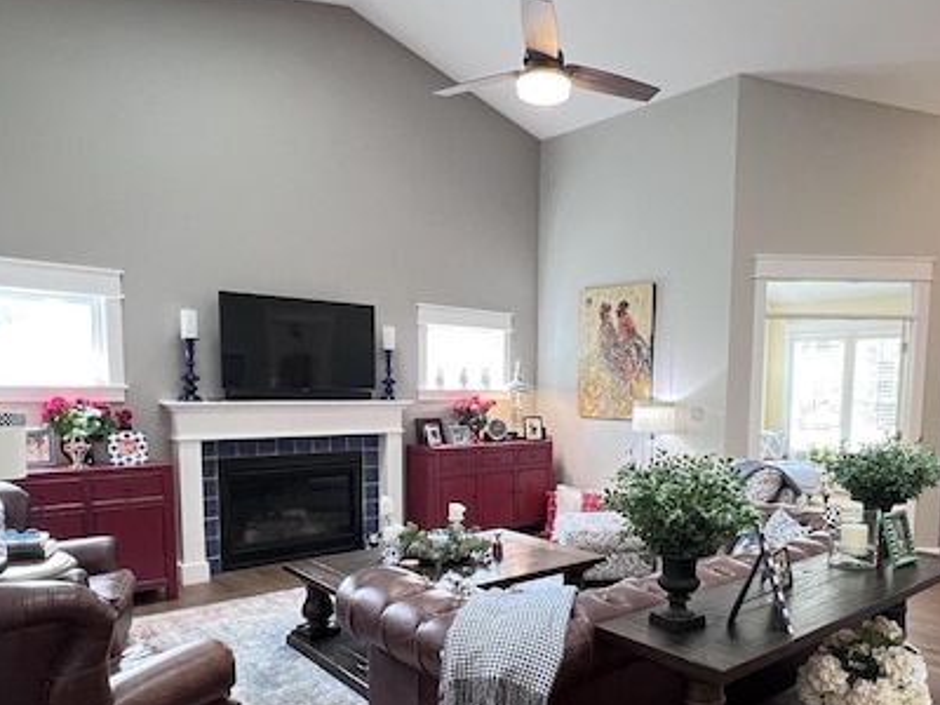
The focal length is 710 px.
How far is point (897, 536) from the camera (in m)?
3.074
